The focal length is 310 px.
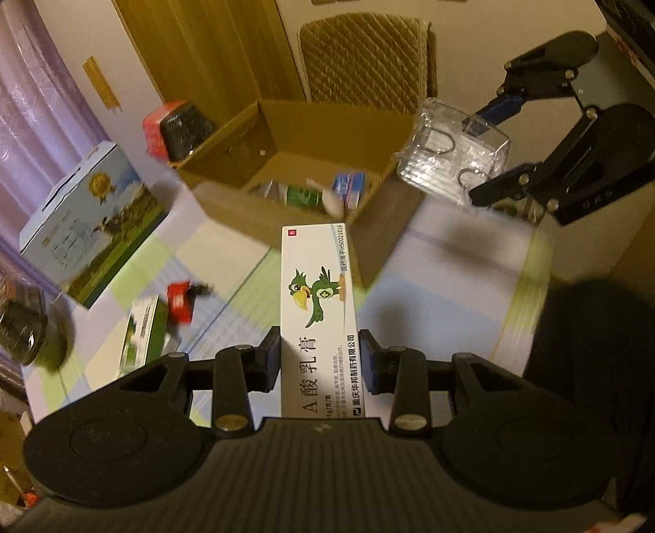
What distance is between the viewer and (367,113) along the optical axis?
0.413m

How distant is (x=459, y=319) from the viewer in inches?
13.18

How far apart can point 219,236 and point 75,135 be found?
1.151 metres

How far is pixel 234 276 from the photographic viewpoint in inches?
18.02

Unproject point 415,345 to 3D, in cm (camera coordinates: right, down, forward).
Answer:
(10.7, 9.6, 33.2)

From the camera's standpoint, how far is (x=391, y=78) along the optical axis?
0.727m

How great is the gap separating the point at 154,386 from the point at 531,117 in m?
0.917

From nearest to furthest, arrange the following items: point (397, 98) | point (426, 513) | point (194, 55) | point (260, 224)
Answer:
1. point (426, 513)
2. point (260, 224)
3. point (194, 55)
4. point (397, 98)

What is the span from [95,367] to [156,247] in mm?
264

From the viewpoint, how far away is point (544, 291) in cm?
32.1

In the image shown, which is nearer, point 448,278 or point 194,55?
point 448,278

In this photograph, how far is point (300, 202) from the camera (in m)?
0.435

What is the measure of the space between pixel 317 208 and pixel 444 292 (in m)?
0.209

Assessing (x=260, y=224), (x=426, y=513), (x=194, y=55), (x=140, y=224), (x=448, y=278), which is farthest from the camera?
(x=194, y=55)

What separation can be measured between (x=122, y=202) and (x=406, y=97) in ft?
2.469

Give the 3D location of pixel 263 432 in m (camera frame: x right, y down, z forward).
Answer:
(-0.013, 0.037, 0.058)

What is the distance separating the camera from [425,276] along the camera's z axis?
1.245 feet

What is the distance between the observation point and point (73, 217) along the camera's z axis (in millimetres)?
410

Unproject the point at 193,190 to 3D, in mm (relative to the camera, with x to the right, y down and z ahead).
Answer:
(-217, -120, 474)

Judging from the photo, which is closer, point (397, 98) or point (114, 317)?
point (114, 317)

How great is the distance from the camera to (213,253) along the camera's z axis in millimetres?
496

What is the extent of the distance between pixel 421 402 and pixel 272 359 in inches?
2.74

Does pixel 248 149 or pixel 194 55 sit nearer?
pixel 248 149
